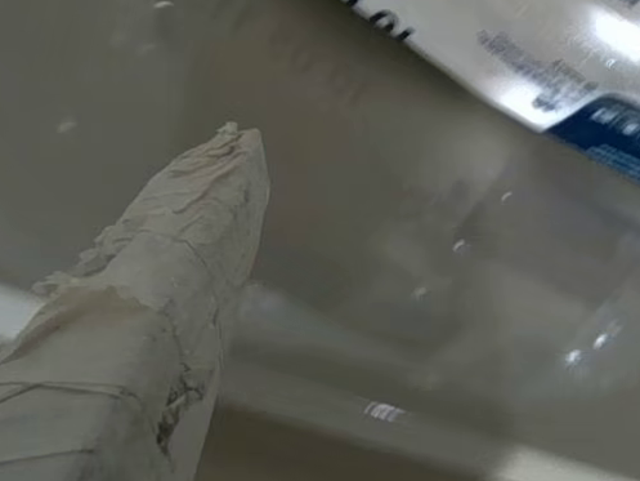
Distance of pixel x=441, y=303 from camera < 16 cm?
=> no
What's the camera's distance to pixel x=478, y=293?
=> That's 20.6 cm.
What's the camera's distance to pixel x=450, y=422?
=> Looks like 18.5 cm.
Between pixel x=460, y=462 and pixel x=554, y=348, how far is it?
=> ~4.6 cm
